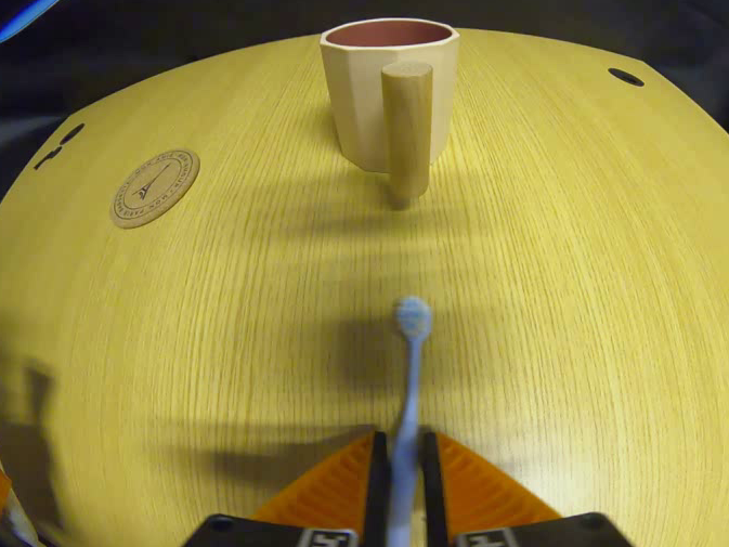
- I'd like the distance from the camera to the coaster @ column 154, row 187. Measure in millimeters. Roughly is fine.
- 242 millimetres
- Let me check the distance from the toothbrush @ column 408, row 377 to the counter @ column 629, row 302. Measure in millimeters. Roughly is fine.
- 133 millimetres
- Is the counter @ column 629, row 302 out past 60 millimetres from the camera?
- yes
